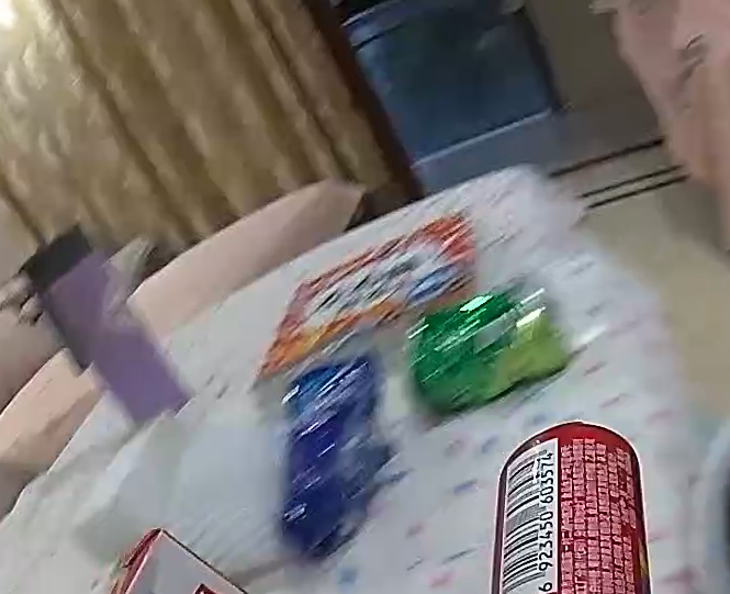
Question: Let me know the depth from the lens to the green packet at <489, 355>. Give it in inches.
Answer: Approximately 13.1 inches.

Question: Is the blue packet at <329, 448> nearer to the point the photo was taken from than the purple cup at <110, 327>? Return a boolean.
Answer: True

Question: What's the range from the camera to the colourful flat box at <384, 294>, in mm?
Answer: Approximately 480 millimeters.

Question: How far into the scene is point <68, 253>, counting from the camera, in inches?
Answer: Approximately 21.6 inches.

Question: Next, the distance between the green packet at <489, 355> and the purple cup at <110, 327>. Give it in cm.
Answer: Approximately 36.8 centimeters.

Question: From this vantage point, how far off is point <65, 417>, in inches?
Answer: Approximately 67.7 inches.

